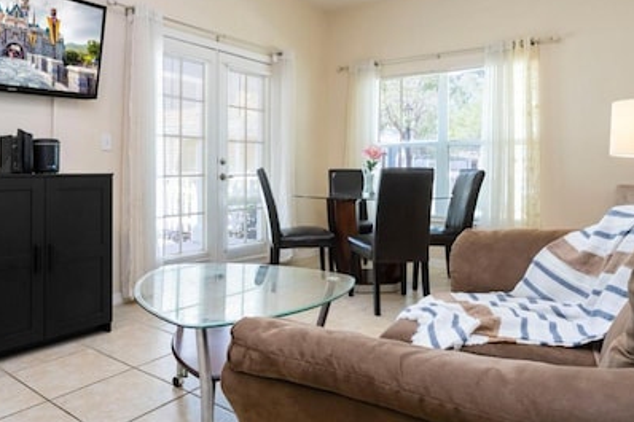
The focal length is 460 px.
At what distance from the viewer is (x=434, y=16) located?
4572 millimetres

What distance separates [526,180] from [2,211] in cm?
389

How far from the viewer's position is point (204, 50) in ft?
12.6

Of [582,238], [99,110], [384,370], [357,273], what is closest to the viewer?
[384,370]

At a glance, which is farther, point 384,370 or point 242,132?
point 242,132

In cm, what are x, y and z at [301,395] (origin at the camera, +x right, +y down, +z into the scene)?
(-3, 34, 90)

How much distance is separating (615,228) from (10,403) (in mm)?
2484

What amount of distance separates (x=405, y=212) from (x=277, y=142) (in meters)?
1.84

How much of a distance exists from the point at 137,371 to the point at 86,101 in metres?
1.81

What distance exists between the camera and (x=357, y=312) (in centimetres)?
324

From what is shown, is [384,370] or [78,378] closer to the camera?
[384,370]

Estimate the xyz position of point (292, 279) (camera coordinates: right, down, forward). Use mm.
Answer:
(-133, 336, 2390)

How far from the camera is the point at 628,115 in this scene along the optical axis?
2.48 metres

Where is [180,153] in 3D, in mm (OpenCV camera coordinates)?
(-1138, -484, 3746)

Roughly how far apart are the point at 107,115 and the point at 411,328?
256cm

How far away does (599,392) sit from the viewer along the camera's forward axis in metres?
0.68

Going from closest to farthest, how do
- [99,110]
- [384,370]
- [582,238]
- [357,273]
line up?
1. [384,370]
2. [582,238]
3. [99,110]
4. [357,273]

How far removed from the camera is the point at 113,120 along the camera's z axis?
10.3ft

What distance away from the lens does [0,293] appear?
7.46ft

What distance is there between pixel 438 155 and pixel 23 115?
12.0 feet

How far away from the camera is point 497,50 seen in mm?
4221

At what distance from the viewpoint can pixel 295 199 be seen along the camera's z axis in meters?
5.05

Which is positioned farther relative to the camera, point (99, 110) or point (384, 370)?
point (99, 110)
